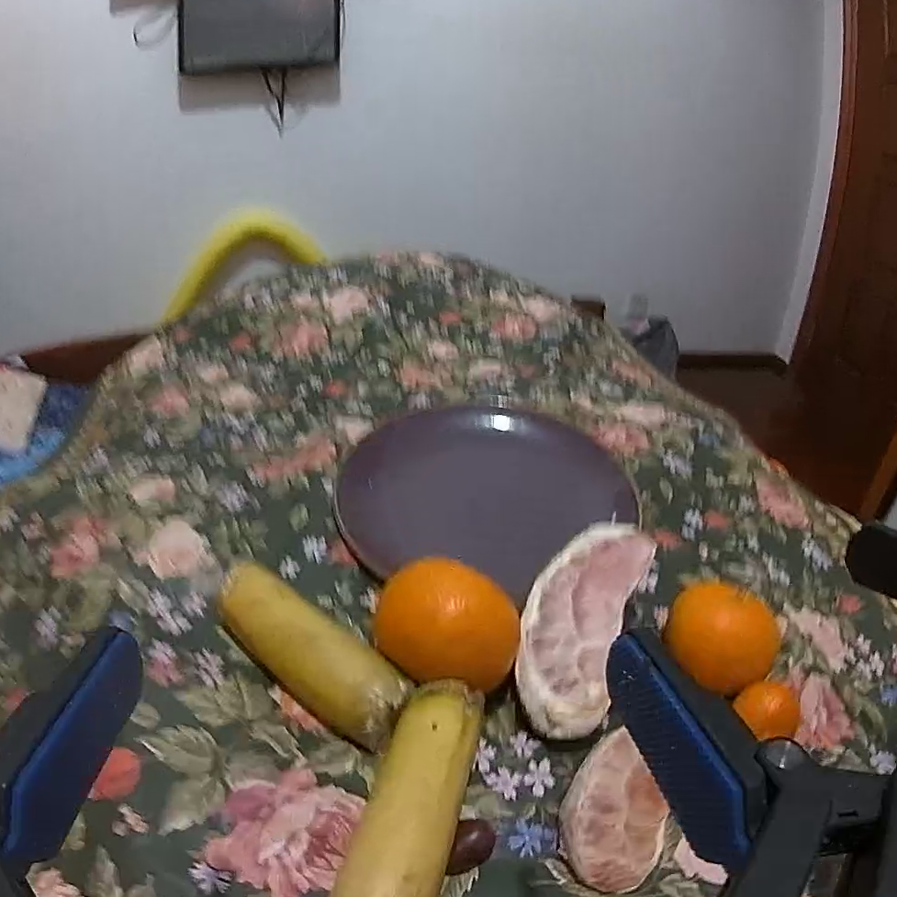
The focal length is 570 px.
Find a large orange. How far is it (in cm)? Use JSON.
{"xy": [442, 619], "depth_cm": 21.9}
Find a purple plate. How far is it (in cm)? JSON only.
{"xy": [483, 487], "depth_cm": 37.3}
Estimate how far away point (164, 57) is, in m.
1.077
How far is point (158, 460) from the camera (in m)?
0.401
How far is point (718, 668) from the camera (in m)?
0.213
